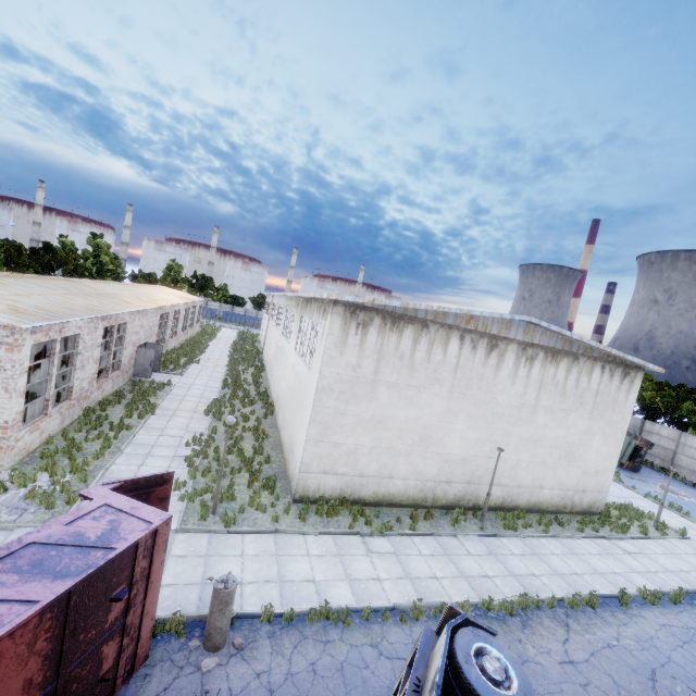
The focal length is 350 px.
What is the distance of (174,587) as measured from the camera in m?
8.71

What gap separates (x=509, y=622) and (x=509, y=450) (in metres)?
7.35

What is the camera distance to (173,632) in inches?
300

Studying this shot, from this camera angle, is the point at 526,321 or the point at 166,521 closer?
the point at 166,521

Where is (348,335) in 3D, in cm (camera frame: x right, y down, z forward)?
(2, -47, 1302)

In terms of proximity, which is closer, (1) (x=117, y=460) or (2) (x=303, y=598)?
(2) (x=303, y=598)

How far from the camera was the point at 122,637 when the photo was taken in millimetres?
6086

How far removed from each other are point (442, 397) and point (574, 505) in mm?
10024

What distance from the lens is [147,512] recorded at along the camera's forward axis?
21.5 ft

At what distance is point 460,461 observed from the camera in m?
15.3

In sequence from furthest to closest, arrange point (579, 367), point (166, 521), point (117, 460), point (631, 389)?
point (631, 389)
point (579, 367)
point (117, 460)
point (166, 521)

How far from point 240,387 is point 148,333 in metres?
8.23

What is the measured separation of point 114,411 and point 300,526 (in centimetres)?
1269

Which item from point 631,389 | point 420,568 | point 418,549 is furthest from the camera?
point 631,389

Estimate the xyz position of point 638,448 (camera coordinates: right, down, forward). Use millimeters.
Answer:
(22649, 7832, 27094)

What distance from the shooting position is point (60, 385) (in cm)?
1569

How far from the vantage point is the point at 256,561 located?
1009 centimetres

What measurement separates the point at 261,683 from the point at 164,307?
29.5m

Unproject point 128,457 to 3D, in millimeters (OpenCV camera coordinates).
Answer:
(-8973, 4475, 14250)

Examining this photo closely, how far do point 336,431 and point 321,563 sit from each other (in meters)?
4.44

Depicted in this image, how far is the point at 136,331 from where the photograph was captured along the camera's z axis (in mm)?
23672

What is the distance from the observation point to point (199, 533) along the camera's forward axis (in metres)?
10.8

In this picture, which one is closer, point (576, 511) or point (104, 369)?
point (576, 511)
